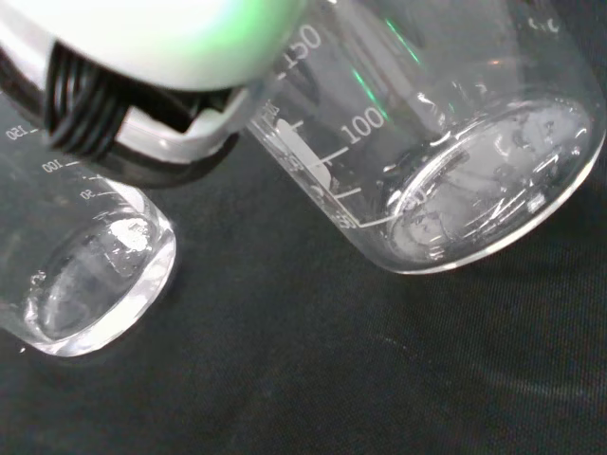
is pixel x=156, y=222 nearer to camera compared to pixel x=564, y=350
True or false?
False
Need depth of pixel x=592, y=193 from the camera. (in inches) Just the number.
5.9
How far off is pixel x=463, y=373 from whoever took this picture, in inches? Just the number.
5.3
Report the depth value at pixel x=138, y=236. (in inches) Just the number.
8.6
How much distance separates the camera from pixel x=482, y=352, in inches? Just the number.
5.4
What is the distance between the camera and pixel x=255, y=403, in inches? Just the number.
6.1
